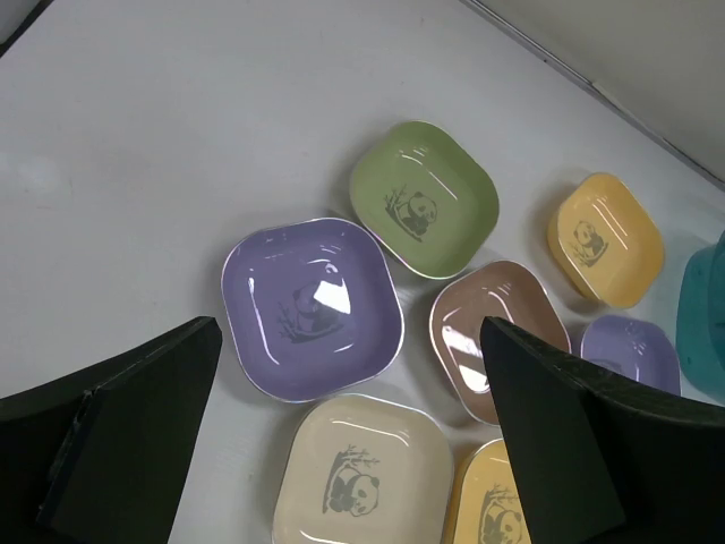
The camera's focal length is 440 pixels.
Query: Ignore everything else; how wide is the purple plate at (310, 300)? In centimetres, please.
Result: 14.1
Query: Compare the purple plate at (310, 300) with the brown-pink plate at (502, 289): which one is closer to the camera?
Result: purple plate
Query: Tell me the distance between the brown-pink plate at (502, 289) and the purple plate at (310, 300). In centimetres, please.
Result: 20.8
